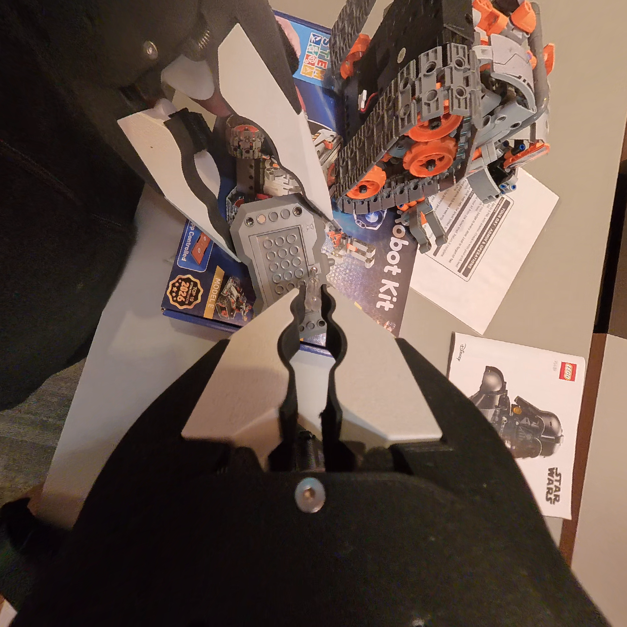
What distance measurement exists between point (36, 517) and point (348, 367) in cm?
38.9

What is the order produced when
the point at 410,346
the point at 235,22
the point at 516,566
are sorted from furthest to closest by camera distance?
the point at 235,22 > the point at 410,346 > the point at 516,566

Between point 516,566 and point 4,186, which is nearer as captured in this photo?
point 516,566

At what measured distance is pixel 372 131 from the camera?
0.182m

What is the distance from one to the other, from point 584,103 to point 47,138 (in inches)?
23.89

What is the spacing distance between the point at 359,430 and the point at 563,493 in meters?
0.428

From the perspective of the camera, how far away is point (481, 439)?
0.063 metres

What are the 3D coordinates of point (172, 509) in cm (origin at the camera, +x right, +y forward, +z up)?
(-2.5, 4.7, -3.5)

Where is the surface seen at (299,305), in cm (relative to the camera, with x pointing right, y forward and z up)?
(-0.6, 12.1, 0.4)

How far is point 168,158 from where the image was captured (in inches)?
5.88

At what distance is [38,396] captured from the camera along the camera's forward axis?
1.124 m

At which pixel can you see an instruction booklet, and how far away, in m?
[516, 421], 0.320 m

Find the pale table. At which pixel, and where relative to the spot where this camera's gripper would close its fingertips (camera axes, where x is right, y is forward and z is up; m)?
(136, 356), offset (-0.192, 0.131, -0.061)

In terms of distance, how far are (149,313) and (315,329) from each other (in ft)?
0.668

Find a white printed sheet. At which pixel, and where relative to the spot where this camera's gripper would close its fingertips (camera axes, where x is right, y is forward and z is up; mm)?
[475,258], offset (203, 178, 55)

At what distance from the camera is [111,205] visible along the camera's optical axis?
24.1cm

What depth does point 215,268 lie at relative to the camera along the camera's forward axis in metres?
0.241

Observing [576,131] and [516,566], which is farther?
[576,131]

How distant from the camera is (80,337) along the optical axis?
26.5cm

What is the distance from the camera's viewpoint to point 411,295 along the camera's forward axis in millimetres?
320
